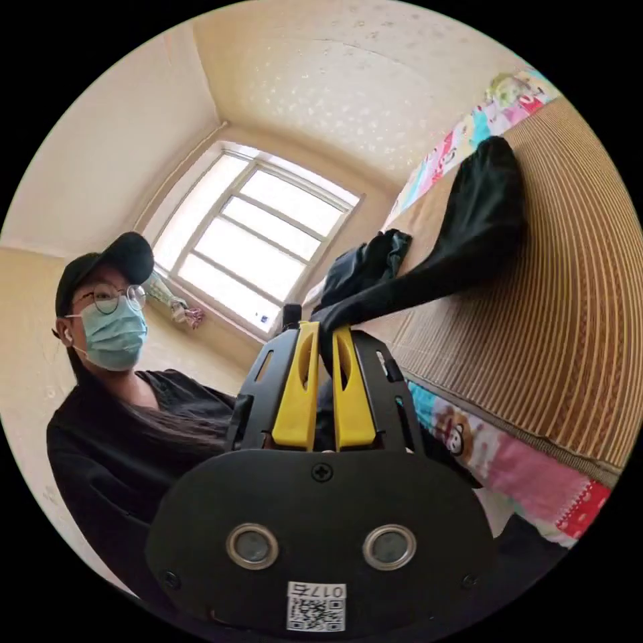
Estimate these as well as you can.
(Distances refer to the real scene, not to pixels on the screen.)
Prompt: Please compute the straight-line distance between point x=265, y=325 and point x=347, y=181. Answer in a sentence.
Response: Point x=265, y=325 and point x=347, y=181 are 71.4 inches apart.

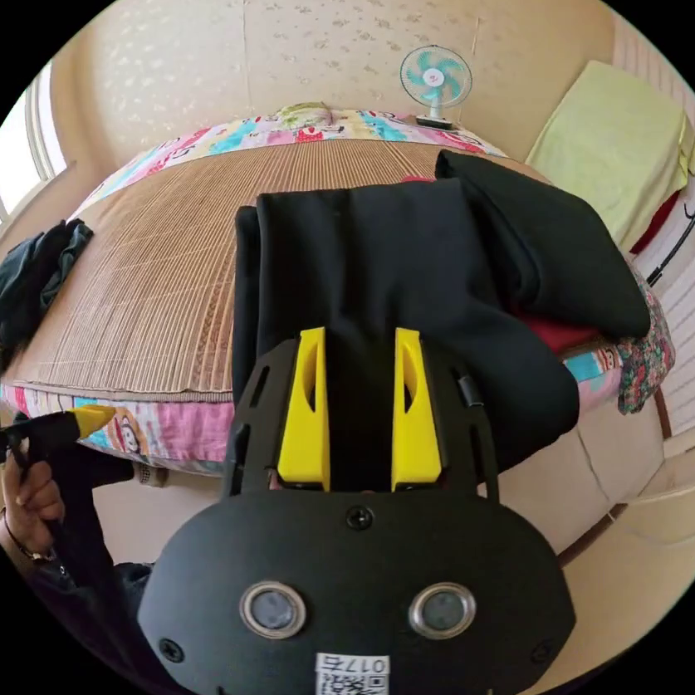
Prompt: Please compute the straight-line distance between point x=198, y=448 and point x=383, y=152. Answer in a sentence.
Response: Point x=198, y=448 and point x=383, y=152 are 28.5 inches apart.

